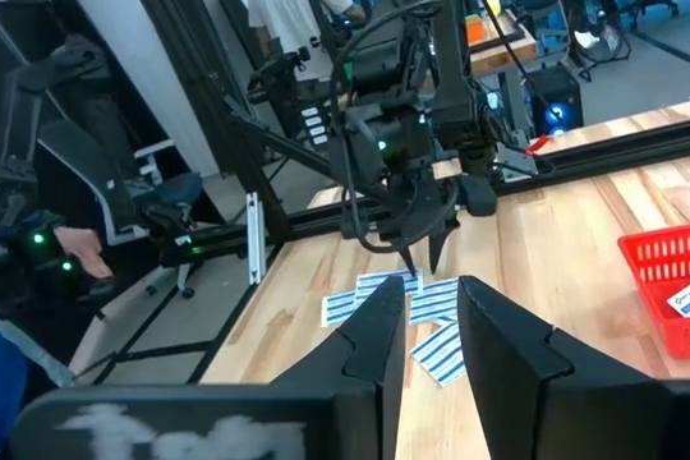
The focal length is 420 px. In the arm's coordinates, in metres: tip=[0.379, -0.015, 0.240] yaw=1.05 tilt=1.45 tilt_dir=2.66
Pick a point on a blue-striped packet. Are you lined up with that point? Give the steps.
Blue-striped packet: pixel (437, 353)
Where the gripper would land if lowered vertically: below the picture
Offset right in the picture ≈ -0.054 m
Offset up in the picture ≈ 0.229 m
Picture right, in the arm's axes = (cos(yaw), sin(yaw)) = (cos(1.05), sin(1.05)) = (0.498, 0.867)
Picture up, in the arm's axes = (-sin(yaw), cos(yaw)) = (-0.867, 0.498)
Move = offset right · picture right + offset up · picture up = -0.054 · (0.498, 0.867) + 0.229 · (-0.867, 0.498) = (-0.225, 0.067) m
Goal = tip + move = (0.379, -0.015) + (-0.225, 0.067) = (0.154, 0.052) m
Length of the move = √((-0.225)² + 0.067²) = 0.235 m
Lined up (within 0.02 m)? 0.235 ≥ 0.02, so no
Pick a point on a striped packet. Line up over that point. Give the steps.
Striped packet: pixel (435, 302)
Where the gripper would land if lowered vertically: below the picture
Offset right in the picture ≈ -0.050 m
Offset up in the picture ≈ 0.306 m
Picture right, in the arm's axes = (cos(yaw), sin(yaw)) = (cos(1.05), sin(1.05)) = (0.498, 0.867)
Picture up, in the arm's axes = (-sin(yaw), cos(yaw)) = (-0.867, 0.498)
Move = offset right · picture right + offset up · picture up = -0.050 · (0.498, 0.867) + 0.306 · (-0.867, 0.498) = (-0.290, 0.109) m
Goal = tip + move = (0.379, -0.015) + (-0.290, 0.109) = (0.089, 0.094) m
Length of the move = √((-0.290)² + 0.109²) = 0.310 m
Lined up already (within 0.02 m)? 0.310 ≥ 0.02, so no
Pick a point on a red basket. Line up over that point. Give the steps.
Red basket: pixel (671, 254)
Where the gripper would land if lowered vertically: below the picture
Offset right in the picture ≈ 0.187 m
Offset up in the picture ≈ 0.245 m
Picture right, in the arm's axes = (cos(yaw), sin(yaw)) = (cos(1.05), sin(1.05)) = (0.498, 0.867)
Picture up, in the arm's axes = (-sin(yaw), cos(yaw)) = (-0.867, 0.498)
Move = offset right · picture right + offset up · picture up = 0.187 · (0.498, 0.867) + 0.245 · (-0.867, 0.498) = (-0.119, 0.284) m
Goal = tip + move = (0.379, -0.015) + (-0.119, 0.284) = (0.260, 0.269) m
Length of the move = √((-0.119)² + 0.284²) = 0.308 m
Lined up already (within 0.02 m)? 0.308 ≥ 0.02, so no
